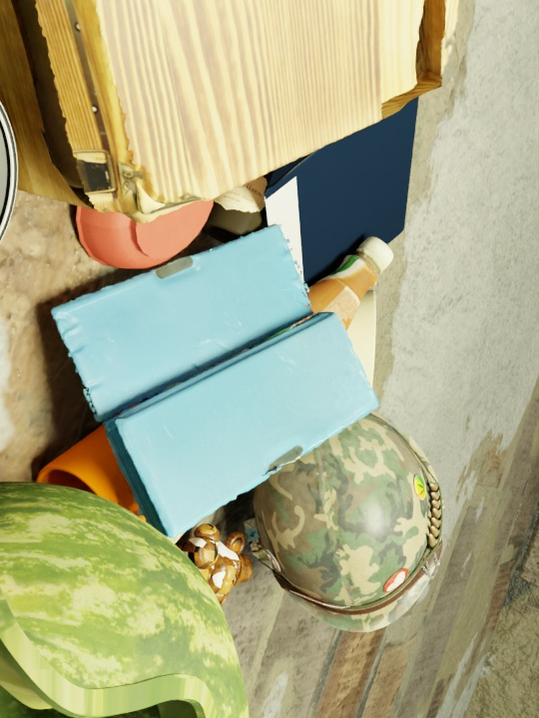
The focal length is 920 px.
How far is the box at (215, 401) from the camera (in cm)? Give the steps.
Edges: (103, 426), (342, 315)
Physical size ≈ 19.2 cm
Size in the image = √((342 − 103)² + (426 − 315)²) = 264 px
Distance = focal length × physical size / size in the image = 920 × 19.2 / 264 = 66.9 cm
